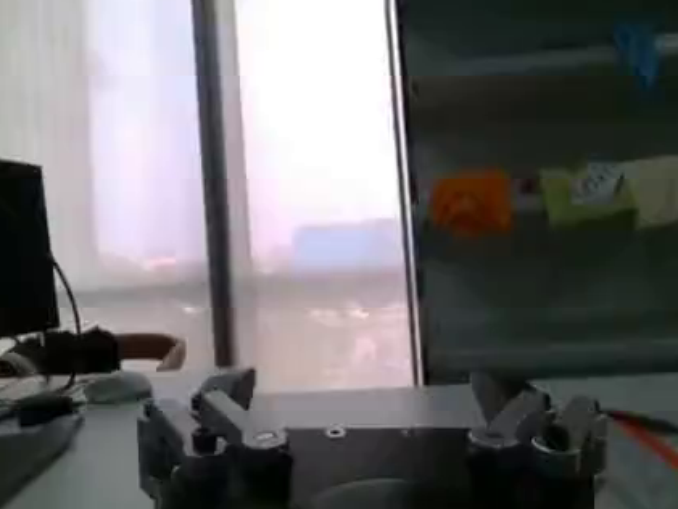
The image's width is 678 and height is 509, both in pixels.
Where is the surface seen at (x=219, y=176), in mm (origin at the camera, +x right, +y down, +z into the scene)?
(-440, -288, 1952)

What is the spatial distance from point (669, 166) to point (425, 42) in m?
0.810

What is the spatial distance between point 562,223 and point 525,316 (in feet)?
1.517

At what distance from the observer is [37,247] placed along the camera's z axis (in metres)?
0.993

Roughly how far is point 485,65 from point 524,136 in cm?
42.7

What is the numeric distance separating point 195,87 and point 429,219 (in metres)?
1.152

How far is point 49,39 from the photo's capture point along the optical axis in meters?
2.048

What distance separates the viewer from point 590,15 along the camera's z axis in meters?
1.624

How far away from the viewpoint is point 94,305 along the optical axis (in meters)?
2.027

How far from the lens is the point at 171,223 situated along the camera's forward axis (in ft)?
6.534

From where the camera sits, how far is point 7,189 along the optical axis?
951mm

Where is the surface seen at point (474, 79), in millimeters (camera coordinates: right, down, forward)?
(335, -433, 1314)

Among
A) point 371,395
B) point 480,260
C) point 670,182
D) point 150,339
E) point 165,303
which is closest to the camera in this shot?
point 371,395

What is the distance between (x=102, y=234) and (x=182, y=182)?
1.238ft

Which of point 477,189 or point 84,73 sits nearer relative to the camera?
point 477,189

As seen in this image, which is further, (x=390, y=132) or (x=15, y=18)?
(x=15, y=18)

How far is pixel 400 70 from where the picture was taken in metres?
1.182

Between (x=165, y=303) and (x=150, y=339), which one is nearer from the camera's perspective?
(x=150, y=339)

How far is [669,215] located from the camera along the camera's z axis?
1.205m

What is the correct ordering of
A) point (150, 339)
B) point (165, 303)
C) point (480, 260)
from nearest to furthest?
point (480, 260), point (150, 339), point (165, 303)

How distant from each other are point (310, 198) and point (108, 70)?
94.5cm

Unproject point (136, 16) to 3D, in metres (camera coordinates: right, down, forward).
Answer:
(-0.779, -0.911, 2.009)

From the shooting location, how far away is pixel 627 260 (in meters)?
1.579
